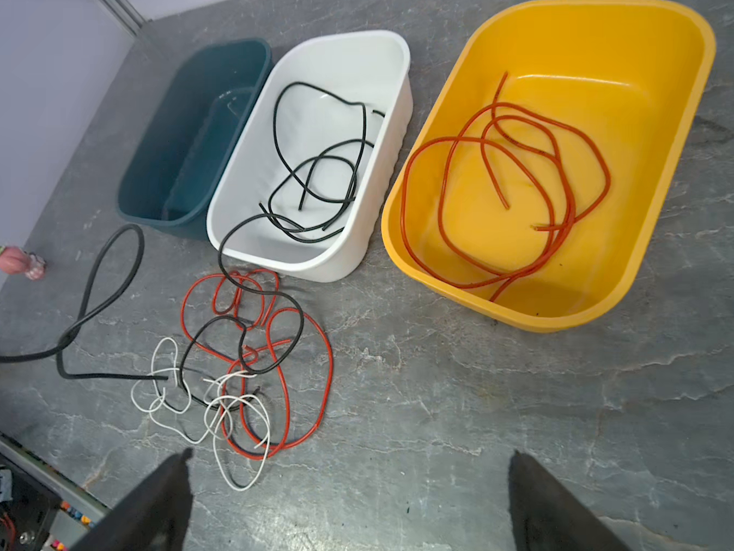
**Question:** Is the surface at x=96, y=550 further away from the camera than the surface at x=677, y=409? True or false?
**Answer:** false

**Question:** the depth at the surface at x=603, y=104?
**Answer:** approximately 12.5 inches

**Question:** distance from camera to the surface at x=277, y=469?
**Answer:** approximately 12.3 inches

**Question:** What's the depth of the surface at x=252, y=479 in this frame?
**Answer:** approximately 12.5 inches

**Question:** Is the surface at x=47, y=313 in excess of 10 inches from the lens? True or false?
**Answer:** true

**Question:** depth from camera for the surface at x=452, y=466
**Answer:** approximately 10.7 inches

